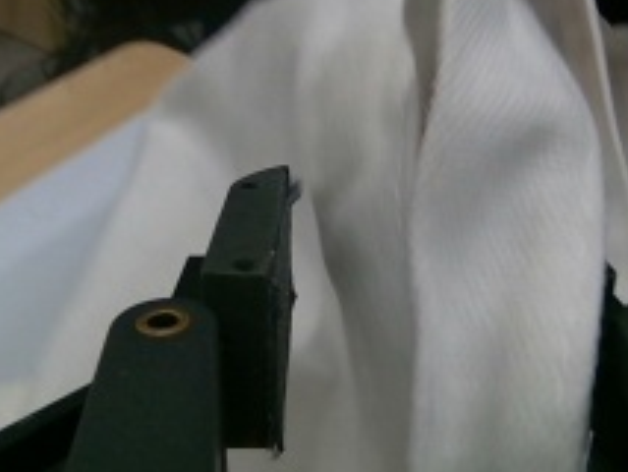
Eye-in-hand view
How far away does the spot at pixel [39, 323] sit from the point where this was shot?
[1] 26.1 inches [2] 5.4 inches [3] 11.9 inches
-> 3
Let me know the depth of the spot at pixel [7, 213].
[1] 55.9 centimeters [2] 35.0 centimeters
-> 2
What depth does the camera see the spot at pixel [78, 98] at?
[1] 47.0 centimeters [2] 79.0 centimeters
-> 1
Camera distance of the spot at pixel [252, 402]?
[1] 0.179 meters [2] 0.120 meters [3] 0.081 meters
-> 3
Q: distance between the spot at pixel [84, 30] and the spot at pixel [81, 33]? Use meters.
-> 0.010 meters
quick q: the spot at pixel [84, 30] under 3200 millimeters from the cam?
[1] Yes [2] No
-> 1
